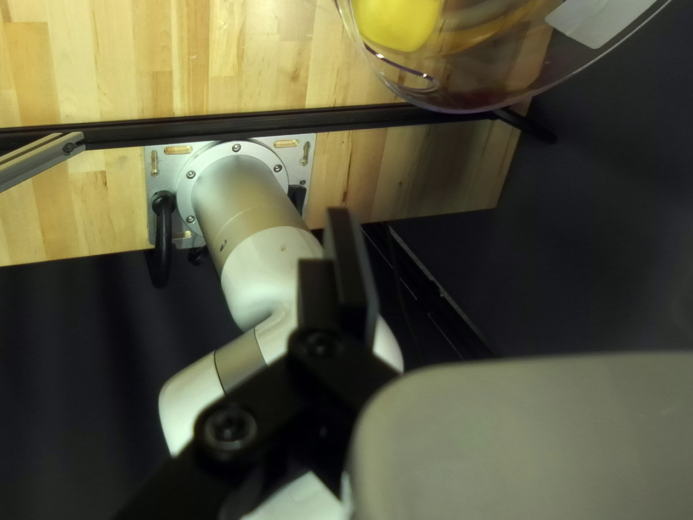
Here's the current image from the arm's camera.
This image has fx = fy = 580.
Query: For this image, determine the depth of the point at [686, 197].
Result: Seen from the camera, the point at [686, 197] lies at a depth of 60.5 cm.
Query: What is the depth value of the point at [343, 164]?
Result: The point at [343, 164] sits 67.8 cm from the camera.
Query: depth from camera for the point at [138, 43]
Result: Measured from the camera, the point at [138, 43] is 50.7 cm away.
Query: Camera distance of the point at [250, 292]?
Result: The image puts the point at [250, 292] at a depth of 44.0 cm.
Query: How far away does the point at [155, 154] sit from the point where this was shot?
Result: The scene depth at the point at [155, 154] is 57.3 cm.
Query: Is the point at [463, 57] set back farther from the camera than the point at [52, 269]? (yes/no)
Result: no
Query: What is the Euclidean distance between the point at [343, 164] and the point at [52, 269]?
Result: The point at [343, 164] and the point at [52, 269] are 51.8 cm apart.
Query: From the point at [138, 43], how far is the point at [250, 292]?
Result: The actual distance between the point at [138, 43] and the point at [250, 292] is close to 26.0 cm.
